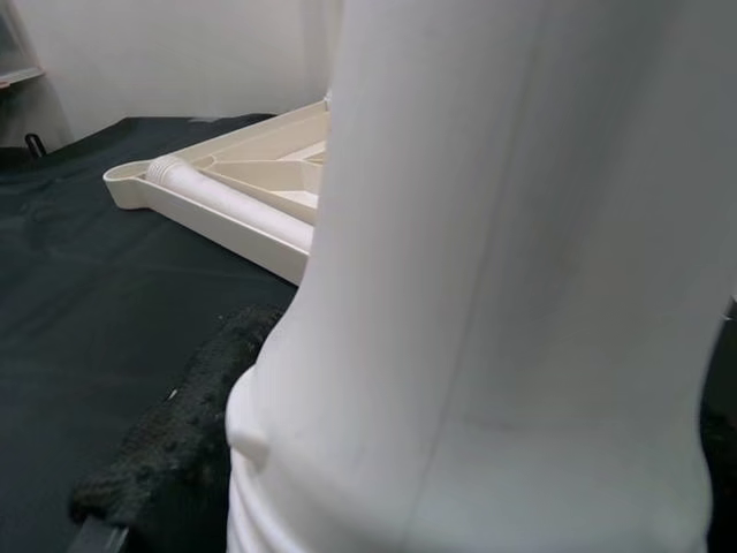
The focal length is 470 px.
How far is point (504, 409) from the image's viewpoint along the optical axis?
6.5 cm

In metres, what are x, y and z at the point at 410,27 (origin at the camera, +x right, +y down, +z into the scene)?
(0.007, -0.046, 0.087)

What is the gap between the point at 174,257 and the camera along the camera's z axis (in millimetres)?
395

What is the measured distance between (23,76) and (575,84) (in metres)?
1.013

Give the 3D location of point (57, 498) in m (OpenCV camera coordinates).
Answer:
(-0.148, 0.107, 0.217)

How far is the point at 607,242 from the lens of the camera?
6.6 centimetres

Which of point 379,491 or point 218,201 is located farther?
point 218,201

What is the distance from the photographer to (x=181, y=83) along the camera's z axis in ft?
2.607

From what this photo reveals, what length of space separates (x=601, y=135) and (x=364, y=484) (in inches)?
2.19

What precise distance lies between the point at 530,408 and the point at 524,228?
0.025 meters

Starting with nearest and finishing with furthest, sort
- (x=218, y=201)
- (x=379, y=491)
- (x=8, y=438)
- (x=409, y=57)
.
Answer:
(x=379, y=491) → (x=409, y=57) → (x=8, y=438) → (x=218, y=201)

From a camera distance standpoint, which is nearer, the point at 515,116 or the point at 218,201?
the point at 515,116

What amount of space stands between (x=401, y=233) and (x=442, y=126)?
33mm

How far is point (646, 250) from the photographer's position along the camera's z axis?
0.218ft

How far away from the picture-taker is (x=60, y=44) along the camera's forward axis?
796mm

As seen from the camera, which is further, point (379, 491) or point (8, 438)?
point (8, 438)

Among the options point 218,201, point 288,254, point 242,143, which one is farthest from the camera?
point 242,143

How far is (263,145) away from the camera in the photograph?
56.5cm

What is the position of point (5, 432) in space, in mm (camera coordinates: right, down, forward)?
(-201, 88, 253)

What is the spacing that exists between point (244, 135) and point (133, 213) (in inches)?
6.24

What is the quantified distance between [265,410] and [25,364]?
12.46 inches

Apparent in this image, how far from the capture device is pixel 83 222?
472 mm

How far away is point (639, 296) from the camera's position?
2.66 inches
